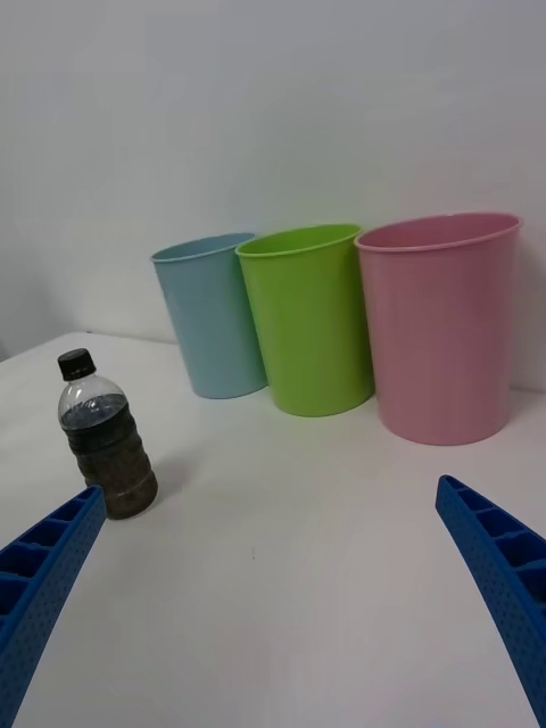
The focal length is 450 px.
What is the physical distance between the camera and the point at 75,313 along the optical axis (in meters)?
1.176

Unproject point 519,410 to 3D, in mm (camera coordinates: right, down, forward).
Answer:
(295, 50, 522)

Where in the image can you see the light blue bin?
(212,315)

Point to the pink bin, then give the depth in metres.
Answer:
[445,327], 0.430 metres

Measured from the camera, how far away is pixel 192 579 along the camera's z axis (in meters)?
0.390

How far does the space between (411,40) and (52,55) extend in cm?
66.4

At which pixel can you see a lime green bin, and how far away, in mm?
(311, 320), 534 mm

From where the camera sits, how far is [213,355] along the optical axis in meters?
0.657

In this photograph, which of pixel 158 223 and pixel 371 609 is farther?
pixel 158 223

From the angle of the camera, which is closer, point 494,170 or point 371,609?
point 371,609

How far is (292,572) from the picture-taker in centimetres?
37.7

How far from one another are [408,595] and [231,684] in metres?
0.144

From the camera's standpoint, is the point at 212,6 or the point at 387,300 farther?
the point at 212,6

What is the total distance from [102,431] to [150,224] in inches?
21.15

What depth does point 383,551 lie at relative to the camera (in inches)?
14.92

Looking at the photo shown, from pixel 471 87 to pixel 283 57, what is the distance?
0.239 meters

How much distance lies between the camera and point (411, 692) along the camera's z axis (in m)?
0.279

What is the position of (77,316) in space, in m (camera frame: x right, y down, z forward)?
(-0.502, -0.133, 1.174)

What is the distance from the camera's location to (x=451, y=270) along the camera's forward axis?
404mm

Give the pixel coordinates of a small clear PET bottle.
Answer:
[105, 443]

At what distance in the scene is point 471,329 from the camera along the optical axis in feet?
1.415
